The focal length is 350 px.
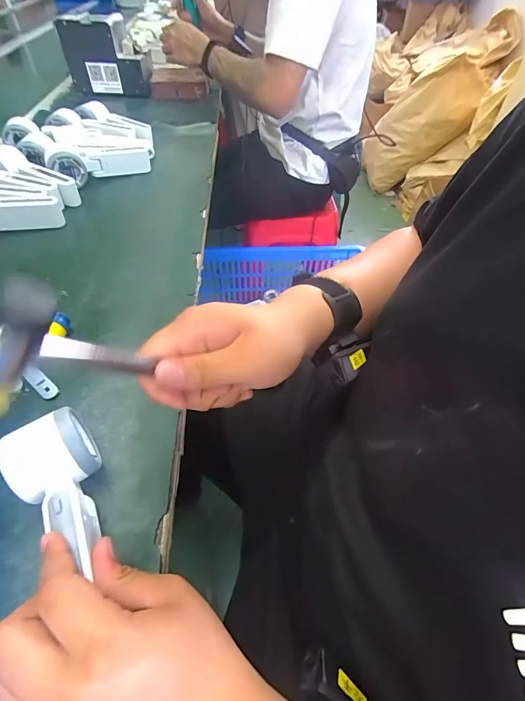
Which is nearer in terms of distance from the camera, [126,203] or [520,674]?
[520,674]

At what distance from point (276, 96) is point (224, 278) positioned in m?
0.524

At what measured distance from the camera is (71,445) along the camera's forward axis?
0.270 metres

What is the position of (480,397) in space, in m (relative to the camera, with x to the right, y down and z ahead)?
(0.128, 0.028, 0.204)

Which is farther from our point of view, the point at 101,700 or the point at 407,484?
the point at 407,484

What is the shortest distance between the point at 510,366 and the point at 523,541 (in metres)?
0.087

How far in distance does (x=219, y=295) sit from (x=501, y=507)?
1.104 meters

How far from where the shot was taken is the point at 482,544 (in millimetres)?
171

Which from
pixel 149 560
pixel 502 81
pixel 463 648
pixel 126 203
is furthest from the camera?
pixel 502 81

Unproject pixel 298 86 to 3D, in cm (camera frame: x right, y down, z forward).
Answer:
(8.1, -59.3, 78.1)

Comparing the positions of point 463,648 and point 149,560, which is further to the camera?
point 149,560

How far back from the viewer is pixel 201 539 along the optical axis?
2.878ft

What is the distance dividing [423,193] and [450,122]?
16.86 inches

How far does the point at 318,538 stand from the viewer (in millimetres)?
290

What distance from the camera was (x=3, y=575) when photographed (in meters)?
0.249

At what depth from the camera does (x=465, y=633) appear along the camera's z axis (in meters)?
0.161

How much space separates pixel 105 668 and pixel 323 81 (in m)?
1.063

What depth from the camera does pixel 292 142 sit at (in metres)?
0.956

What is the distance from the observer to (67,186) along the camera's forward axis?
534 millimetres

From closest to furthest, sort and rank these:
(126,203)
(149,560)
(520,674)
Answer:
(520,674) → (149,560) → (126,203)

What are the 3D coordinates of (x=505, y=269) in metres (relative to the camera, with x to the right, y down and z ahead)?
(0.141, -0.047, 0.202)

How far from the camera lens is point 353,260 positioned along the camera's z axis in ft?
1.238

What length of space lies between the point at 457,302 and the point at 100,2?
254.0 cm
